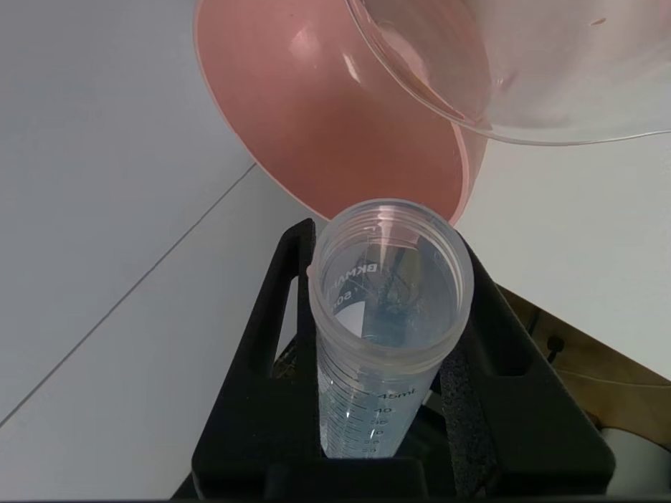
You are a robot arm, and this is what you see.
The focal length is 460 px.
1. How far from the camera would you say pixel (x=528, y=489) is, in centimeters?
6 centimeters
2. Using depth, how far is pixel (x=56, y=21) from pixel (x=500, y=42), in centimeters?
22 centimeters
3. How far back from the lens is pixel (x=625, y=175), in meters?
0.23 meters
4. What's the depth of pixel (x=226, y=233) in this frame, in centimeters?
46 centimeters
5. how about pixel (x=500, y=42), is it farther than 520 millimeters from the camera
no
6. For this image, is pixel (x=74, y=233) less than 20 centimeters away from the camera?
no
